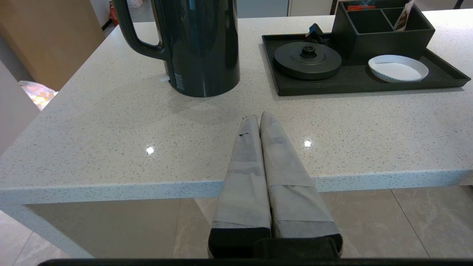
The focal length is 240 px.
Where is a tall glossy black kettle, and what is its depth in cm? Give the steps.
Location: (196, 48)
Edges: (132, 48), (238, 48)
Size in the image = 238 - 132 = 106 px
True size: about 16.8 cm
Distance = focal length * true size / size in the image = 240 * 16.8 / 106 = 38.0 cm
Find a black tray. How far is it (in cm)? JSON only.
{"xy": [355, 79], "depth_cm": 46.8}
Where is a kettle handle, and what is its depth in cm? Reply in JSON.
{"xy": [153, 51], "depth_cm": 36.4}
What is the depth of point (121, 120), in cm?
40.3
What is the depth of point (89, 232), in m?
0.462
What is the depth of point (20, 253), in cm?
109.2
